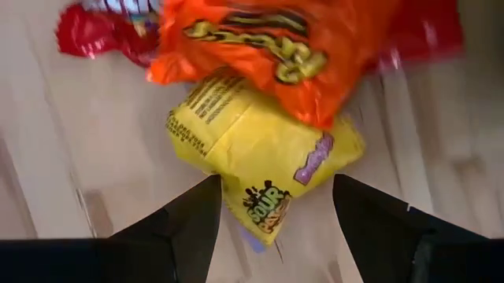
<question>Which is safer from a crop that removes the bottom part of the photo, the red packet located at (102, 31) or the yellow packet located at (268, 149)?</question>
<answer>The red packet.</answer>
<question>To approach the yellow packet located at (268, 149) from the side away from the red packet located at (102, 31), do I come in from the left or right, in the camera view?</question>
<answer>Right.</answer>
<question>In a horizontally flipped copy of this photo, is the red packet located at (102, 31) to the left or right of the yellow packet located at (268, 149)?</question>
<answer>Right.</answer>
